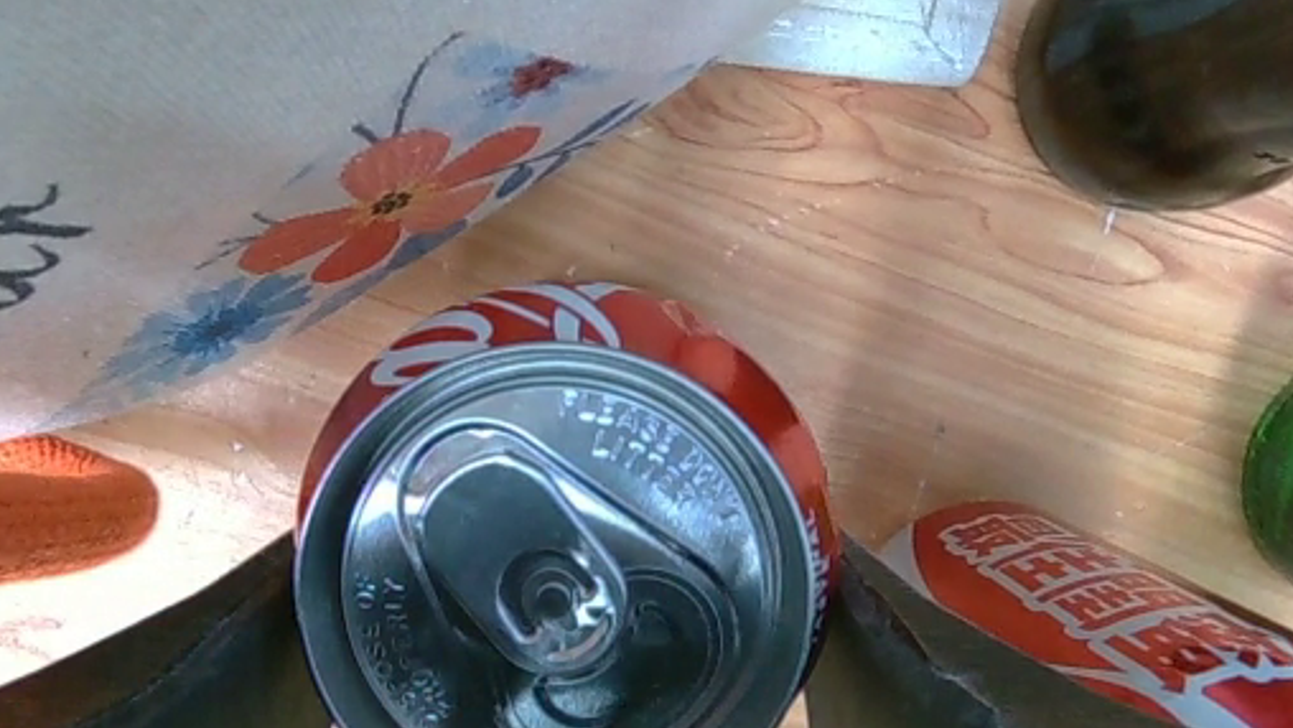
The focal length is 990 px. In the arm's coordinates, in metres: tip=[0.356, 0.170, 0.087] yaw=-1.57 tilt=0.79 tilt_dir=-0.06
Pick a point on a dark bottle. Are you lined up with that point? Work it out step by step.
Dark bottle: at (1238, 16)
Where the gripper would land if it went straight down: (575, 546)
Gap right in the image: about 0.101 m
Gap up in the image: about 0.081 m
Image right, in the arm's axes = (cos(yaw), sin(yaw)) = (cos(-1.57), sin(-1.57)) = (0.001, -1.000)
Image up, in the arm's axes = (-sin(yaw), cos(yaw)) = (1.000, 0.001)
Move = gap right * image right + gap up * image up = 0.101 * (0.001, -1.000) + 0.081 * (1.000, 0.001) = (0.081, -0.101) m
New position = tip + move = (0.356, 0.170) + (0.081, -0.101) = (0.437, 0.069) m
Distance to move = sqrt(0.081^2 + (-0.101)^2) = 0.129 m
Lined up (within 0.02 m)? 0.129 >= 0.02, so no
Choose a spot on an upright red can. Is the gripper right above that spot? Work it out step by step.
Upright red can: at (563, 551)
Where the gripper would land if it went straight down: (575, 546)
Gap right in the image: about -0.003 m
Gap up in the image: about 0.008 m
Image right, in the arm's axes = (cos(yaw), sin(yaw)) = (cos(-1.57), sin(-1.57)) = (0.001, -1.000)
Image up, in the arm's axes = (-sin(yaw), cos(yaw)) = (1.000, 0.001)
Move = gap right * image right + gap up * image up = -0.003 * (0.001, -1.000) + 0.008 * (1.000, 0.001) = (0.008, 0.003) m
New position = tip + move = (0.356, 0.170) + (0.008, 0.003) = (0.364, 0.173) m
Distance to move = sqrt(0.008^2 + 0.003^2) = 0.009 m
Lined up (within 0.02 m)? 0.009 < 0.02, so yes
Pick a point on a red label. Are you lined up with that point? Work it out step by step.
Red label: at (1136, 627)
Where the gripper would land if it went straight down: (575, 546)
Gap right in the image: about 0.080 m
Gap up in the image: about -0.010 m
Image right, in the arm's axes = (cos(yaw), sin(yaw)) = (cos(-1.57), sin(-1.57)) = (0.001, -1.000)
Image up, in the arm's axes = (-sin(yaw), cos(yaw)) = (1.000, 0.001)
Move = gap right * image right + gap up * image up = 0.080 * (0.001, -1.000) + (-0.010) * (1.000, 0.001) = (-0.010, -0.080) m
New position = tip + move = (0.356, 0.170) + (-0.010, -0.080) = (0.346, 0.090) m
Distance to move = sqrt((-0.010)^2 + (-0.080)^2) = 0.081 m
Lined up (within 0.02 m)? 0.081 >= 0.02, so no
